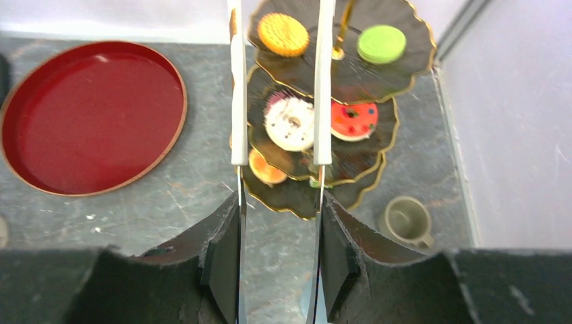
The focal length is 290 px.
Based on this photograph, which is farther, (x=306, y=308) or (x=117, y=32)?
(x=117, y=32)

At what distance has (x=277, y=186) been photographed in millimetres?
459

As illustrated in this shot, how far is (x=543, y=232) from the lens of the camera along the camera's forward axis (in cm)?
38.7

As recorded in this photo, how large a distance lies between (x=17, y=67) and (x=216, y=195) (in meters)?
0.462

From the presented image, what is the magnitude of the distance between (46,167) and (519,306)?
0.610m

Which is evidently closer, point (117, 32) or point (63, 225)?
point (63, 225)

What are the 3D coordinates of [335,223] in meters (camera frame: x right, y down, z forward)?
(0.017, 0.020, 0.098)

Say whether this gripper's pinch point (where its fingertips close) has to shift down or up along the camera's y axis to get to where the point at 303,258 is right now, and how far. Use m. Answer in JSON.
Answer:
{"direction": "down", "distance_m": 0.129}

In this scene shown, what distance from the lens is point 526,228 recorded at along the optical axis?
0.412 meters

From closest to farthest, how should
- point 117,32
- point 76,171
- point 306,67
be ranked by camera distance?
point 306,67 → point 76,171 → point 117,32

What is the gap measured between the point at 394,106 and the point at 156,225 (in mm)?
389

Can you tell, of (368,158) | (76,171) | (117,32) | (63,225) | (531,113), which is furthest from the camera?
(117,32)

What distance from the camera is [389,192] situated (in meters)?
0.486

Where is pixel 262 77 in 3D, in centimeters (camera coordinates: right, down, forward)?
(-3.0, -11.3, 38.8)

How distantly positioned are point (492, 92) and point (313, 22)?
1.232 feet

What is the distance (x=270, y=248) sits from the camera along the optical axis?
0.446 meters

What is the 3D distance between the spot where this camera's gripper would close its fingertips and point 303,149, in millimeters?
215

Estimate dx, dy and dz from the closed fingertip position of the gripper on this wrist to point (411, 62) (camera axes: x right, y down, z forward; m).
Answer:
(0.115, -0.107, 0.111)

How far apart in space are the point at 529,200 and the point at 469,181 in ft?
0.362

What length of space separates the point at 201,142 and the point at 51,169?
9.63 inches

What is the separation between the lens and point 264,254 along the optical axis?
1.450 feet

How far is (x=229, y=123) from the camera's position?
0.520 m

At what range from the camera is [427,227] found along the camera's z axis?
1.360 ft

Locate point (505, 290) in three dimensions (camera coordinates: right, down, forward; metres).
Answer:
(0.024, 0.014, 0.032)

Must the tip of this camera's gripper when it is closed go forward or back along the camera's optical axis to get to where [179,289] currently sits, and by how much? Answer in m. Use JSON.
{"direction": "back", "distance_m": 0.098}

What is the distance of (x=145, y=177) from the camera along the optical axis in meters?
0.478

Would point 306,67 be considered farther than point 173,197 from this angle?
No
